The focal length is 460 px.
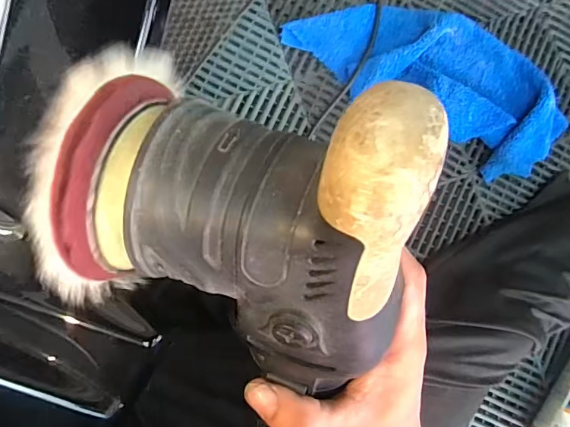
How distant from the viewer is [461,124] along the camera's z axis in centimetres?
62.1

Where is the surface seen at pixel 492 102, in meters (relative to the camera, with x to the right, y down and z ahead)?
(0.281, -0.147, 0.619)

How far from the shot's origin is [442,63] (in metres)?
0.63

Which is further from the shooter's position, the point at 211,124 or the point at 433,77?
the point at 433,77

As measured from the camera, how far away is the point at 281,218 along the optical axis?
0.505 ft

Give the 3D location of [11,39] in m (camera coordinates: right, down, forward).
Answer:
(-0.111, -0.070, 0.200)

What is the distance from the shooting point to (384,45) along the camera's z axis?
63.2 centimetres

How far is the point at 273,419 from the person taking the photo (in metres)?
0.21

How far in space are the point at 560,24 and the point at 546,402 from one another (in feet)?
1.79

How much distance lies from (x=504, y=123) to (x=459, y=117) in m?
0.06

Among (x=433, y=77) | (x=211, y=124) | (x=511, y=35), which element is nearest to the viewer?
(x=211, y=124)

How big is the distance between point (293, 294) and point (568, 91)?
0.68m

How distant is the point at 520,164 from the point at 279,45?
0.37 m

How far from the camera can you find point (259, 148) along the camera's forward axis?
0.561 ft

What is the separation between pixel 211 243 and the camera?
16.5 cm

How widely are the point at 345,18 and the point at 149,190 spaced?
55.7 centimetres

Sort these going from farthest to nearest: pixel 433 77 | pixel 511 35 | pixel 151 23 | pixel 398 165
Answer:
pixel 511 35, pixel 433 77, pixel 151 23, pixel 398 165

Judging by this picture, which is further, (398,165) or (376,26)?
(376,26)

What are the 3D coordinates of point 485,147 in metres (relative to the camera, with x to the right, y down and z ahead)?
(0.286, -0.092, 0.647)

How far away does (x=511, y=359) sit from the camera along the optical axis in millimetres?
493

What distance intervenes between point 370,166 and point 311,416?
13.5 centimetres

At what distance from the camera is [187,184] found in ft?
0.53

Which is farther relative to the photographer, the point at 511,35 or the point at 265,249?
the point at 511,35
